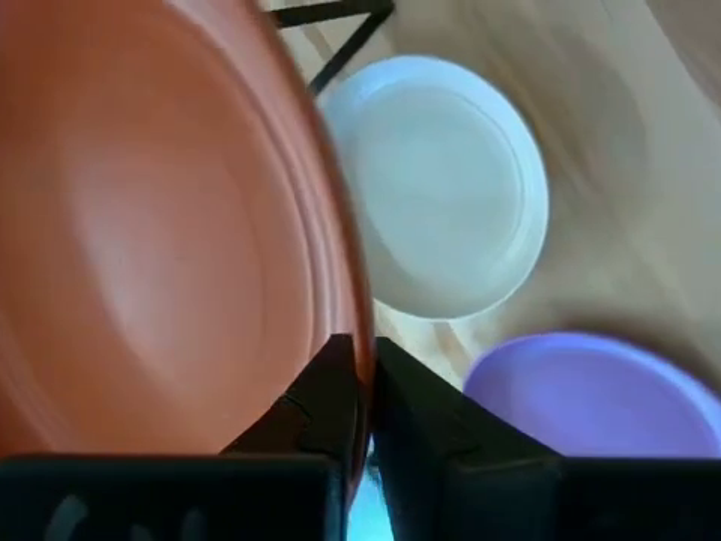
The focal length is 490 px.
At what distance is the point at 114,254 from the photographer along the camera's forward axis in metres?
0.163

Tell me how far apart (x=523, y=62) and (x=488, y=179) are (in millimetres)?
77

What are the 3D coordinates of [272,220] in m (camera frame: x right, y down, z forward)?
(-0.022, -0.013, 0.123)

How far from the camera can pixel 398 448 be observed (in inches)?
3.06

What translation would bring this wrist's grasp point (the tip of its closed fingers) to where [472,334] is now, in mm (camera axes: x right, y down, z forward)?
(91, 33, 306)

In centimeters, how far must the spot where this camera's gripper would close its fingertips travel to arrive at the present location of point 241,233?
5.2

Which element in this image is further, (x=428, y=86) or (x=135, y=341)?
(x=428, y=86)

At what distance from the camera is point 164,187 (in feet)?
0.472

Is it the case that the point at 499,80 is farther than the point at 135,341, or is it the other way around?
the point at 499,80

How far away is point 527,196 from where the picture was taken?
0.330 metres

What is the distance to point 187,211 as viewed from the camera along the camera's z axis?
0.143 meters

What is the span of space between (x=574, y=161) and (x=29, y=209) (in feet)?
0.980

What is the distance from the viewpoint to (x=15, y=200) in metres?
0.167

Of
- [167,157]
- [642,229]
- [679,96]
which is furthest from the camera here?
[642,229]

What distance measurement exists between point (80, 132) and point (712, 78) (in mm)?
298

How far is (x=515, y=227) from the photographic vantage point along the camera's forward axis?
349 mm

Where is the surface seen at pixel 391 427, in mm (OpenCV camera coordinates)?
(5, 26, 82)

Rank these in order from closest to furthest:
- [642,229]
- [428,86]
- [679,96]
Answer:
[679,96] < [642,229] < [428,86]

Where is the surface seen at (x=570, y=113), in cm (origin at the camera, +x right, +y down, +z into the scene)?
(12.7, -9.6, 30.7)

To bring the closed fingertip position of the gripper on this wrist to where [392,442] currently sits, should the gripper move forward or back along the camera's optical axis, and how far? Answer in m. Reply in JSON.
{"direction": "back", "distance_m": 0.028}

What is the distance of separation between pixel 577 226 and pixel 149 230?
10.89 inches

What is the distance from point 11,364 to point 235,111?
0.148 meters

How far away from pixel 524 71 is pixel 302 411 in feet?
0.993

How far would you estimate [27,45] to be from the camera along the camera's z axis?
0.451 ft

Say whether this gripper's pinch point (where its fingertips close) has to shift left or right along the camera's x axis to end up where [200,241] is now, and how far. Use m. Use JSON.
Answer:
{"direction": "left", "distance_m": 0.049}

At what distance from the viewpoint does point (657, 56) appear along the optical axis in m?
0.272

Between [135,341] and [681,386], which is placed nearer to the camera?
[135,341]
